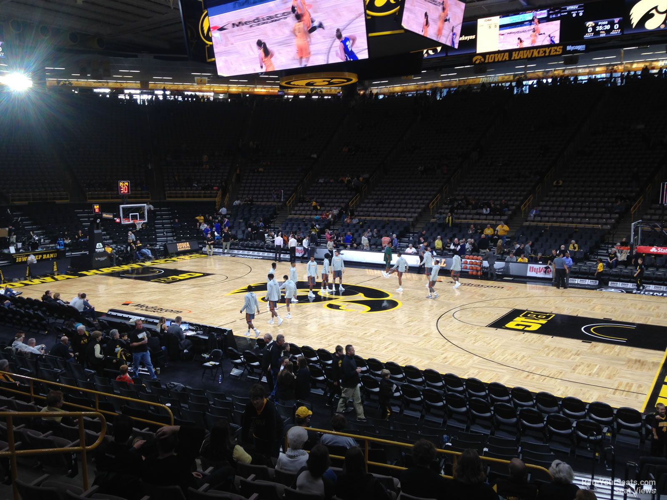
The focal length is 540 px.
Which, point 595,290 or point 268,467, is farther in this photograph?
point 595,290

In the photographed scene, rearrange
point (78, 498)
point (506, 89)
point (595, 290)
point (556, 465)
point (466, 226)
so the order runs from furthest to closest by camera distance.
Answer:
point (506, 89) → point (466, 226) → point (595, 290) → point (556, 465) → point (78, 498)

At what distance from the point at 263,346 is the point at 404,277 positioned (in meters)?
13.3

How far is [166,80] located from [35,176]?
1282 centimetres

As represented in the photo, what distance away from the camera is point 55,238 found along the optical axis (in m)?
31.6

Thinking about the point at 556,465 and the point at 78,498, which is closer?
the point at 78,498

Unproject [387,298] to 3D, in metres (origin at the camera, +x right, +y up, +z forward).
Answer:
(2.06, -1.85, 20.56)

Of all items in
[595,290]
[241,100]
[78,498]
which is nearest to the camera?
[78,498]

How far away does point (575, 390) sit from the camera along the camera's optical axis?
1160 cm

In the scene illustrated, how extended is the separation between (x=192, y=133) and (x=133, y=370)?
113ft

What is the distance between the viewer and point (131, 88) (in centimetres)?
4172

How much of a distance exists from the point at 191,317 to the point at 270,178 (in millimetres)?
24084

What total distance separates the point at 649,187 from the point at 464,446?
975 inches

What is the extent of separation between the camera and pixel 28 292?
872 inches

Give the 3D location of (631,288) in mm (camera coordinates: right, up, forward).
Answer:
(11845, -1515, 21422)

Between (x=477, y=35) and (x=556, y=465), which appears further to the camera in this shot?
(x=477, y=35)

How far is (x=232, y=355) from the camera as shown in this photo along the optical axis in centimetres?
1294

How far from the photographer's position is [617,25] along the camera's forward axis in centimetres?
2042

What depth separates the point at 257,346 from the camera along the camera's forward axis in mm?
14406

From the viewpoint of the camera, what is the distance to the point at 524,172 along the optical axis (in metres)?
31.7

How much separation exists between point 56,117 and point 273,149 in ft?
51.9

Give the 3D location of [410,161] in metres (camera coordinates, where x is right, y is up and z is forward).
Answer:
(5.24, 6.03, 36.72)

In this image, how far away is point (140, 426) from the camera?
777 cm
